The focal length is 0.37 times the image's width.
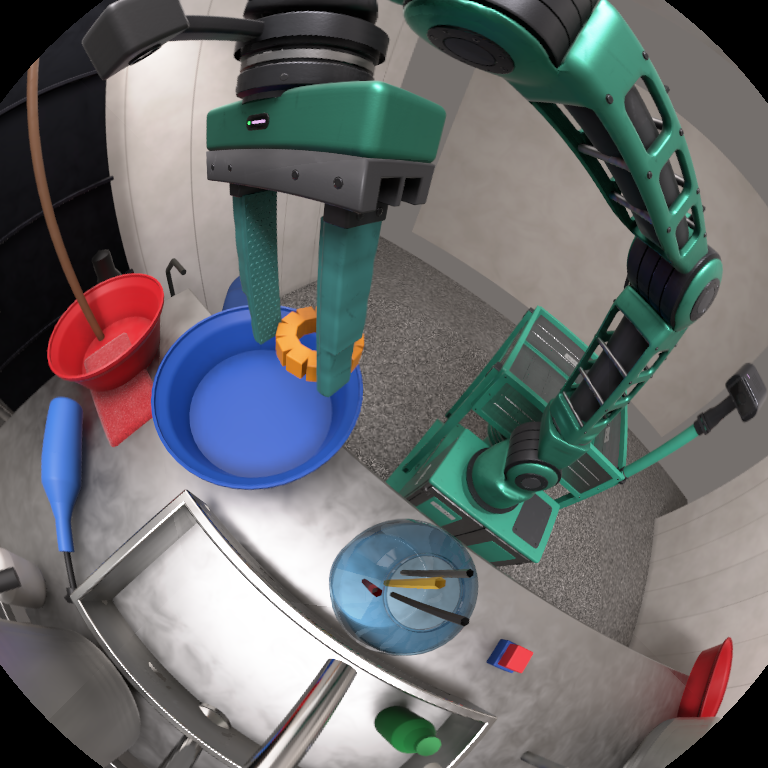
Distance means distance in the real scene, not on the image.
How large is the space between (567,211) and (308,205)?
2.49m

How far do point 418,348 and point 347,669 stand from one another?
78.84 inches

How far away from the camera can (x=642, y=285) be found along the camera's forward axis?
21.5 centimetres

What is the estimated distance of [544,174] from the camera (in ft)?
6.67

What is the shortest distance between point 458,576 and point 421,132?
0.35 meters

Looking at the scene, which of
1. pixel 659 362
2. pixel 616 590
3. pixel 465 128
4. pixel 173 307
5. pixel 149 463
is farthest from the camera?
pixel 465 128

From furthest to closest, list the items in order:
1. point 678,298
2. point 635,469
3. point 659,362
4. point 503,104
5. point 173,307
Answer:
point 503,104 > point 173,307 > point 635,469 > point 659,362 > point 678,298

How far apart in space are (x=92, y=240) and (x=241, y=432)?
95.7 centimetres

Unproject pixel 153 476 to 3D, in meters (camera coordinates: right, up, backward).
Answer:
(-0.439, -0.176, -0.402)

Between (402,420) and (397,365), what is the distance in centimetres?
41.8

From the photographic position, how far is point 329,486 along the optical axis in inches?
19.79

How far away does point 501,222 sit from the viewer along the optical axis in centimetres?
265.1

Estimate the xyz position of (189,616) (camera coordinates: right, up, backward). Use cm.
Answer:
(-32.3, -38.7, -28.4)

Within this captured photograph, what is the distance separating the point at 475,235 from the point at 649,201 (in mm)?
3386

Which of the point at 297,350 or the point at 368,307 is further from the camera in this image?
the point at 368,307

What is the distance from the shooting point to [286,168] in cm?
8.7

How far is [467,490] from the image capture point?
2.118 ft

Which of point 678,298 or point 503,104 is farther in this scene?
point 503,104

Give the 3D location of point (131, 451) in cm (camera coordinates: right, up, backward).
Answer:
(-50.9, -13.6, -40.8)

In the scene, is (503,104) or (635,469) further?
(503,104)

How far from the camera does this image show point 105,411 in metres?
0.42

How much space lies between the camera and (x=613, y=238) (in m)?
1.96

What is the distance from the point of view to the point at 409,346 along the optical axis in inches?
81.02
